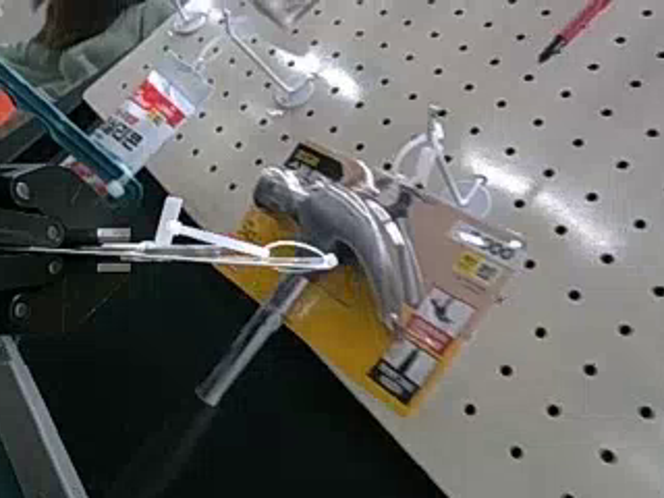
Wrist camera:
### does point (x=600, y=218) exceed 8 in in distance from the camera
yes

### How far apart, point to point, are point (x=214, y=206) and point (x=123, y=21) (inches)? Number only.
48.6

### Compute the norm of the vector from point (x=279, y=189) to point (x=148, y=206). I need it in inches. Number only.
8.2

